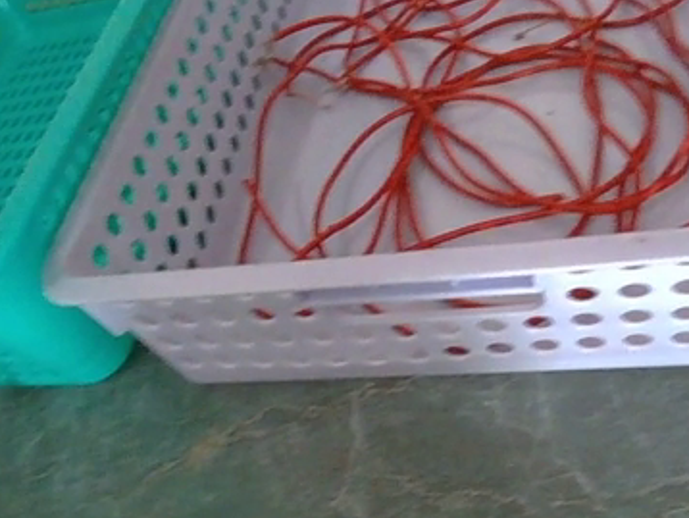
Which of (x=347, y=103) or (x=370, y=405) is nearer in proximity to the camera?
(x=370, y=405)

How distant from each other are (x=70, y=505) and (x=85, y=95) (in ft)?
0.507

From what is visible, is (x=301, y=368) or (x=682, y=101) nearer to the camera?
(x=301, y=368)

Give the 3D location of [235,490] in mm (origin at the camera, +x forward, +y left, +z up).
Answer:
(277, 39, -85)

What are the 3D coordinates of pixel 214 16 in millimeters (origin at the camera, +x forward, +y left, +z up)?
(360, 59, 111)

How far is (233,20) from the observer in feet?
1.239

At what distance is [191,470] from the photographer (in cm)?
28.8

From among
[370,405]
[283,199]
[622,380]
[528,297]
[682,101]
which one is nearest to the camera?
[528,297]

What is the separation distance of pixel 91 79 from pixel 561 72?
0.204 metres

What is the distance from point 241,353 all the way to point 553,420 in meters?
0.113

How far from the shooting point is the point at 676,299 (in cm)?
20.5

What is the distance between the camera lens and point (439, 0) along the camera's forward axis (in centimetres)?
41.3

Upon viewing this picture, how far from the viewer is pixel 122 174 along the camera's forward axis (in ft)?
0.950

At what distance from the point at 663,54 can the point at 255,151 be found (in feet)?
0.627

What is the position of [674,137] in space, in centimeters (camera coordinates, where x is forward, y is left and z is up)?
(30.1, -13.6, 5.0)

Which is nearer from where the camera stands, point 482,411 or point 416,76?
point 482,411

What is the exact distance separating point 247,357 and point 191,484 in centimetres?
5.3

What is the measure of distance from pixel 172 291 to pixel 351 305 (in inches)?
2.10

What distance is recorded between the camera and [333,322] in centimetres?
24.6

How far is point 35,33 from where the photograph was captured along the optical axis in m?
0.547

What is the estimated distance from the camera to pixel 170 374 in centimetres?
32.2

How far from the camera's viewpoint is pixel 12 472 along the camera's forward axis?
318 mm

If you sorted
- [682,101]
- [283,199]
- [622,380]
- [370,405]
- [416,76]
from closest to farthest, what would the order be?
1. [622,380]
2. [370,405]
3. [682,101]
4. [283,199]
5. [416,76]
